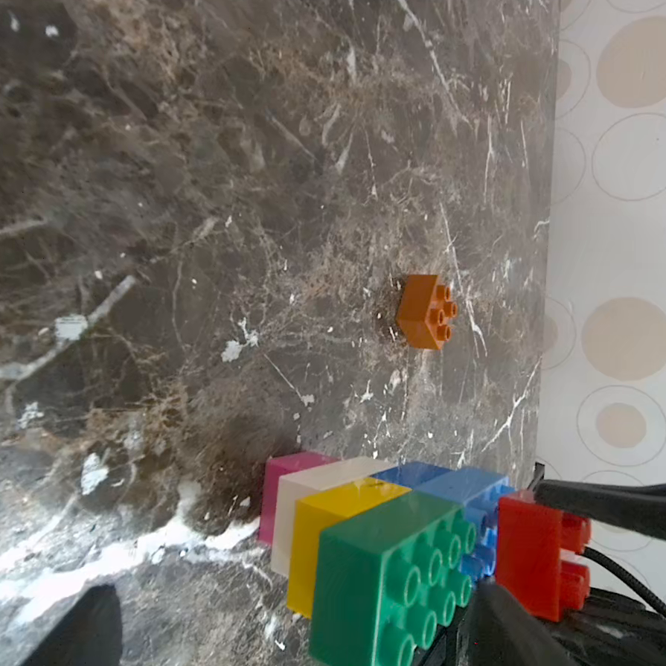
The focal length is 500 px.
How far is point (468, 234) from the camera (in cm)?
39.6
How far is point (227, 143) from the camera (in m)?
0.177
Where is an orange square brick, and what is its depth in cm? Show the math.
Location: (427, 308)
Endpoints: (419, 347), (436, 276)
Span in the image = sqrt((436 - 419)**2 + (347 - 276)**2) = 73 px
True span ~ 4.2 cm
Distance from the camera = focal length * true span / span in the image = 500 * 4.2 / 73 = 28.8 cm
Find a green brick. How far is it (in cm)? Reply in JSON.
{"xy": [392, 584], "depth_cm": 12.6}
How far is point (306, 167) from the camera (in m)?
0.217
